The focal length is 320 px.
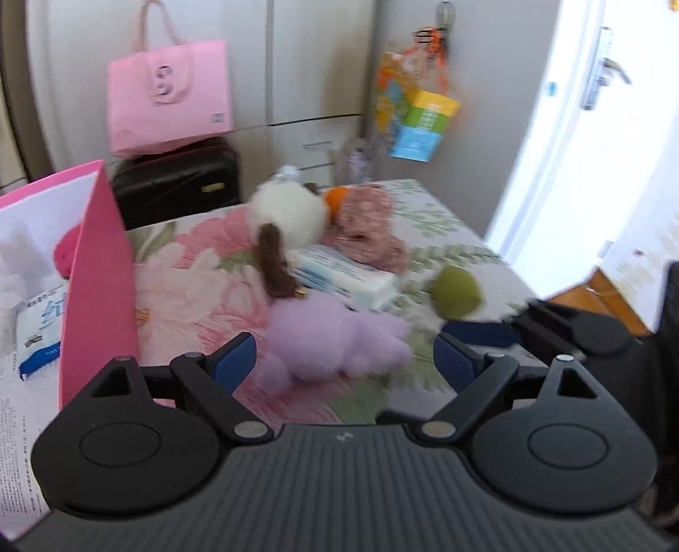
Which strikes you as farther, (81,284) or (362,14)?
(362,14)

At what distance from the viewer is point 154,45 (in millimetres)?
560

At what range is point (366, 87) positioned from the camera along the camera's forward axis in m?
0.971

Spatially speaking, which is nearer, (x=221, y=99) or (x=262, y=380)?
(x=262, y=380)

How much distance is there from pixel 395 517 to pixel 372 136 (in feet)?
3.707

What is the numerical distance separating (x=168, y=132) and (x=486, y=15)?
78.6 cm

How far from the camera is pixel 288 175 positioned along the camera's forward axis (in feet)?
0.949

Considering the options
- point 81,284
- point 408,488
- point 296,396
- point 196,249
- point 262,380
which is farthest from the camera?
point 196,249

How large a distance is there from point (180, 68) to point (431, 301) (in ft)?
2.510

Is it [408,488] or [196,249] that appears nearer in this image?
[408,488]

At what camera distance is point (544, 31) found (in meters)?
0.366

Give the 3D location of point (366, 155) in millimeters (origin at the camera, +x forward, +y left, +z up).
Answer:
(1070, -95, 424)

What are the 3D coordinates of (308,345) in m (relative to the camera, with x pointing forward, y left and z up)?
(0.200, 0.020, -0.044)

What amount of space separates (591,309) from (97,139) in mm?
1992

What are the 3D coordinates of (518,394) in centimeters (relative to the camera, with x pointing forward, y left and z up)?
(8.6, -5.7, -3.9)

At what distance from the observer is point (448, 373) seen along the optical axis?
119 mm

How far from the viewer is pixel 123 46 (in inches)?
20.14

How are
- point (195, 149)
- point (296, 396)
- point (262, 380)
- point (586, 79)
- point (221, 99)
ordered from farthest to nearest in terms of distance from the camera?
point (195, 149), point (221, 99), point (586, 79), point (296, 396), point (262, 380)

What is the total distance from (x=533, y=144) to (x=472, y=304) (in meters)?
0.497

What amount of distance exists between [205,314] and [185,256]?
0.078 metres

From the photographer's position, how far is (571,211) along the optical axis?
0.748 meters

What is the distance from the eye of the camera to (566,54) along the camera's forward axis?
0.381 meters

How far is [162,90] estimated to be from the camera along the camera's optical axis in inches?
23.08
